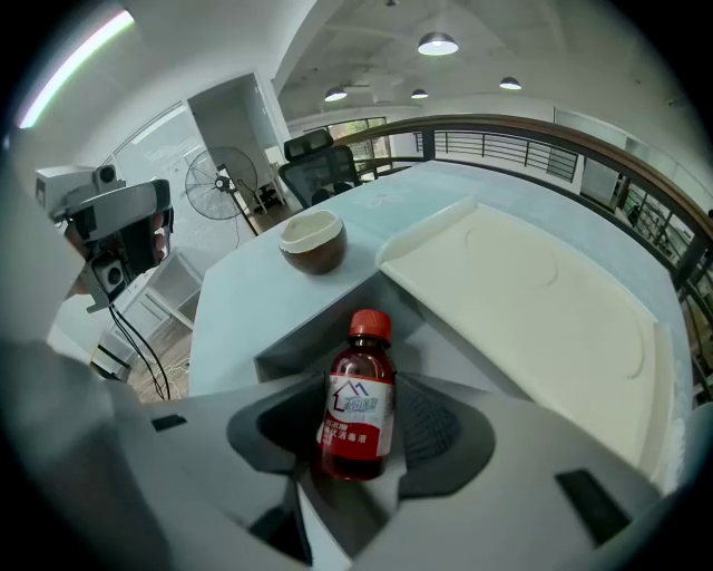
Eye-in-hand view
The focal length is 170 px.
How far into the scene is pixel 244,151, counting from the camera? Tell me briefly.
2644 millimetres, roughly.
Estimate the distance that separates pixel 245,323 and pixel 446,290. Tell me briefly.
~262 millimetres
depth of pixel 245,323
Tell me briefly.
Close to 222 millimetres.
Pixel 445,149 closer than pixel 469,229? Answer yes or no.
no
